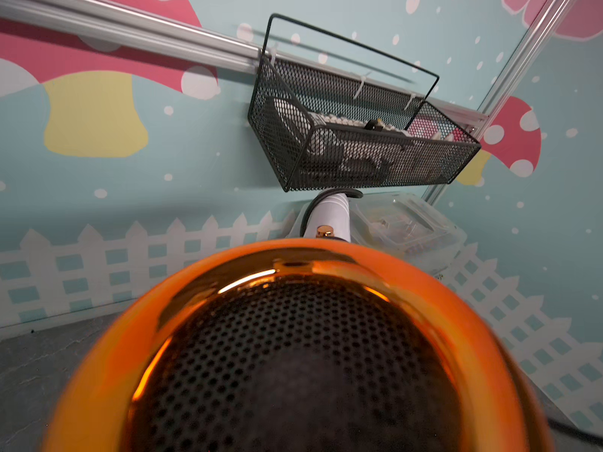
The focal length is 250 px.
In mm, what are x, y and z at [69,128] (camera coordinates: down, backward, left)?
(-108, -292, 275)

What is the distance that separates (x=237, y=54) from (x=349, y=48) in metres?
0.210

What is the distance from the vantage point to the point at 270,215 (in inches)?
21.64

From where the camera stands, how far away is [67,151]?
0.303 m

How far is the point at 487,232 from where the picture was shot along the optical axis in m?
0.729

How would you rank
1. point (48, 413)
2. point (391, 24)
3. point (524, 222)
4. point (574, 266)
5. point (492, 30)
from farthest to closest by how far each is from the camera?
1. point (524, 222)
2. point (574, 266)
3. point (492, 30)
4. point (391, 24)
5. point (48, 413)

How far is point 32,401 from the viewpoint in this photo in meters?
0.328

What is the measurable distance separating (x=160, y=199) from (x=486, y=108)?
825 mm

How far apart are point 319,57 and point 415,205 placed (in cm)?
42.1

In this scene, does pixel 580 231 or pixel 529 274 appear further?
pixel 529 274

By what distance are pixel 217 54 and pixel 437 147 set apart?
1.071ft

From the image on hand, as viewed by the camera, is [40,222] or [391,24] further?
[391,24]

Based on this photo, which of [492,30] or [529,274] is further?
[529,274]

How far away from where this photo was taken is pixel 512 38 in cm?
59.2

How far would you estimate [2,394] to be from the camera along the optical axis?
325mm

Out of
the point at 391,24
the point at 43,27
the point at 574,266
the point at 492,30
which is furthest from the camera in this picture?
the point at 574,266

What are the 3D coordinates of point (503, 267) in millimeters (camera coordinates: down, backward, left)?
(107, -704, -554)

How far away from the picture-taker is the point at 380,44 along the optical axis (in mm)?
443

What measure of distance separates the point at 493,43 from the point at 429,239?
1.469ft

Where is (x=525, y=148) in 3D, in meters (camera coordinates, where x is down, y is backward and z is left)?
(-0.184, -0.645, -0.567)

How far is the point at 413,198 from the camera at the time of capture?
681mm

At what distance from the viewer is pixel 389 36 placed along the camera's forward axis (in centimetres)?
44.1

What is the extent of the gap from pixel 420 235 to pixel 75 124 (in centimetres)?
60.4
